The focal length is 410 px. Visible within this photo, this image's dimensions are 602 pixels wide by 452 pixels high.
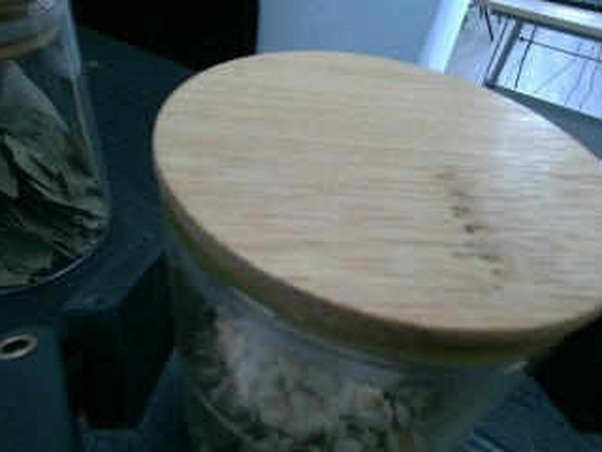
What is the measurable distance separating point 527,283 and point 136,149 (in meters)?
0.18

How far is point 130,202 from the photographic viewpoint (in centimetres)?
16.3

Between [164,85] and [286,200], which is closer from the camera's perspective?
[286,200]

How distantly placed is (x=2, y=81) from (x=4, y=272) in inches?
2.23

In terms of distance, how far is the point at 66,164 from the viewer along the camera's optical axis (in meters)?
0.12

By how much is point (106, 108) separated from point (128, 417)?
0.19 metres

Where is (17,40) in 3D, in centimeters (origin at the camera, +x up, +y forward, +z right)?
(4.2, 9.2, -6.5)

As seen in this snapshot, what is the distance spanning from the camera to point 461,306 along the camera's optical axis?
0.04 metres

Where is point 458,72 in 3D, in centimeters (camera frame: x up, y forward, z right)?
(101.9, 270.3, 104.2)

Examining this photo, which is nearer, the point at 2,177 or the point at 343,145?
the point at 343,145

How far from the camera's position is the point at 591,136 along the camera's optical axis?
1.50 metres

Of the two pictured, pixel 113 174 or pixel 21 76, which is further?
pixel 113 174

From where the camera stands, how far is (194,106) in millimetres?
52

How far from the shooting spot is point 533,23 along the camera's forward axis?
1.13 m

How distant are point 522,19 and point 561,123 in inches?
22.15

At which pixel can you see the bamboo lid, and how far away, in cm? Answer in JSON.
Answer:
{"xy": [392, 189], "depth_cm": 4.6}

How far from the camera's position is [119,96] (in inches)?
8.75

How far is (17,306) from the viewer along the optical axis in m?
0.12
